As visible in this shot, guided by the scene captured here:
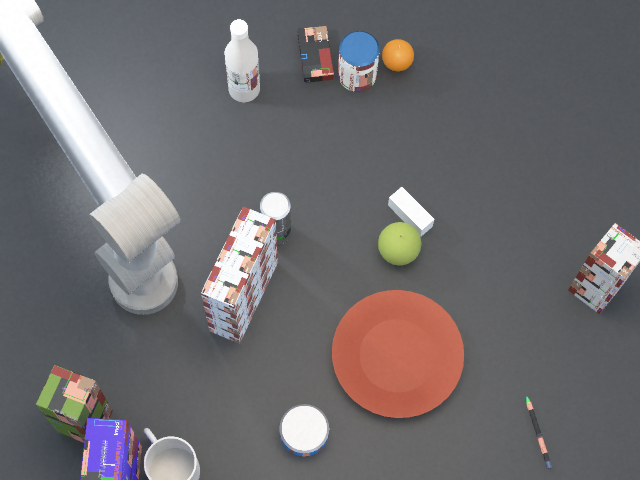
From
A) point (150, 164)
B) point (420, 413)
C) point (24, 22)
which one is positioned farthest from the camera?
point (150, 164)

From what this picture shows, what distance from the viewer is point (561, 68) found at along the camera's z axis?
2523mm

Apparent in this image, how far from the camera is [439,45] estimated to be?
253.6cm

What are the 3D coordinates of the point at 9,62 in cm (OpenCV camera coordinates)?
(-49.8, -28.5, 210.4)

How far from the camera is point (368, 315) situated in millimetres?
2331

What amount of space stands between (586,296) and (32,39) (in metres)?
1.048

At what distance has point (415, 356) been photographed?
2313mm

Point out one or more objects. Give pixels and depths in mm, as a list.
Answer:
- can (278, 212): 2265 mm
- bottle (242, 64): 2352 mm

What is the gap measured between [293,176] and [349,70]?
22.1 cm

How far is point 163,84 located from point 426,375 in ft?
2.451

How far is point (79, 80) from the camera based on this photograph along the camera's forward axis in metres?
2.499

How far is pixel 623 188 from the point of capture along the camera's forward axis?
95.92 inches

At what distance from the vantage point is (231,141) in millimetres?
2458

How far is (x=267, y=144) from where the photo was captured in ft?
8.062

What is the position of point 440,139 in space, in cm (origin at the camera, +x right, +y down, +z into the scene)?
(22.6, -18.9, 246.6)

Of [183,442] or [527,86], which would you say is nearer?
[183,442]

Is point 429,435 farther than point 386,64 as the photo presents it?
No

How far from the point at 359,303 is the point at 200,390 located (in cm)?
31.9
